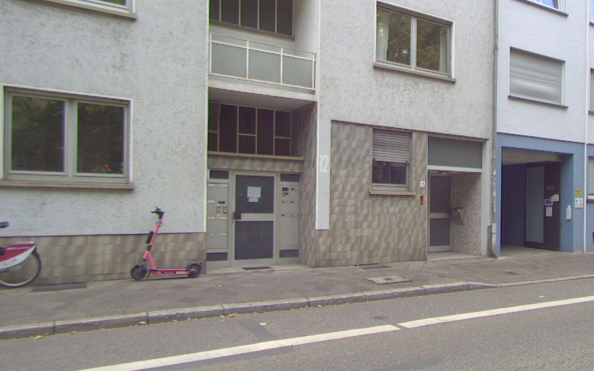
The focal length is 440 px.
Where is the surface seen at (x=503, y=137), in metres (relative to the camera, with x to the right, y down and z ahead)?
(5.84, -1.31, 12.01)

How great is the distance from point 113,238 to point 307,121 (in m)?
4.45

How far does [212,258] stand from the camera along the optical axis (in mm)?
9535

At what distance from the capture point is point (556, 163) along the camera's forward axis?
44.3ft

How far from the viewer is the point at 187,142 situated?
8621 millimetres

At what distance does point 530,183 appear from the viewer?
1445 centimetres

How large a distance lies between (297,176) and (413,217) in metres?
3.05

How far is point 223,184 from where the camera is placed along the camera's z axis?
31.8ft

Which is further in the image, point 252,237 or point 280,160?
point 252,237

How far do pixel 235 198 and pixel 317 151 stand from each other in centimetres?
199

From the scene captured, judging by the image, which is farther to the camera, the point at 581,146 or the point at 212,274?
the point at 581,146

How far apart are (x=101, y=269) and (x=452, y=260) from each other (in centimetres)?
756

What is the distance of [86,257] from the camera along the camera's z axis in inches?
312

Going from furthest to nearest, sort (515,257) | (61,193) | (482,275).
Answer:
(515,257) > (482,275) > (61,193)

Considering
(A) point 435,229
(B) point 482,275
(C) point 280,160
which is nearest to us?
(B) point 482,275

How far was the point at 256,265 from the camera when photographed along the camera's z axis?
31.1ft

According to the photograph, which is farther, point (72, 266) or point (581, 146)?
point (581, 146)

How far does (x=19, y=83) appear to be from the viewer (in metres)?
7.69

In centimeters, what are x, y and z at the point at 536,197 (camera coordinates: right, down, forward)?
(808, 38, 1419)

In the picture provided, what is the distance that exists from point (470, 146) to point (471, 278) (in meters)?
4.68

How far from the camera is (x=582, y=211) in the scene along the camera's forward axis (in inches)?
526

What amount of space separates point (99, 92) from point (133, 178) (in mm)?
1487

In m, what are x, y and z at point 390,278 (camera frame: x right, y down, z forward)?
(1.78, 1.69, 8.25)
